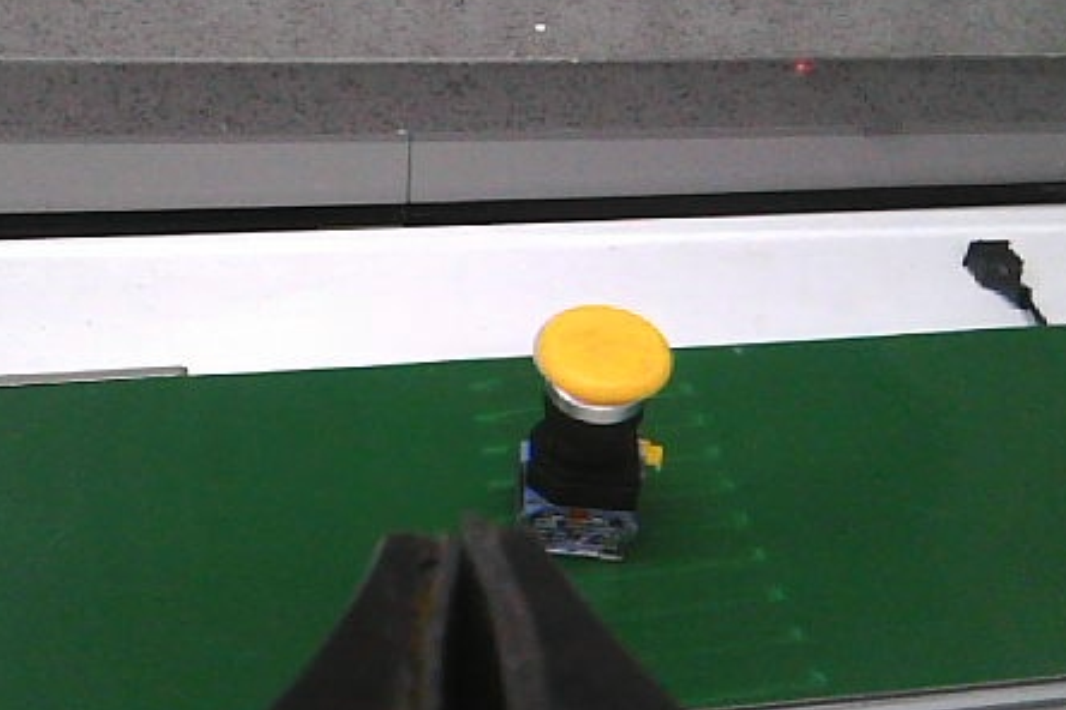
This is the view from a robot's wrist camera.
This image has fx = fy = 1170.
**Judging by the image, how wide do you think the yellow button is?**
3.7 centimeters.

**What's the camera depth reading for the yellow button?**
32.7 centimeters.

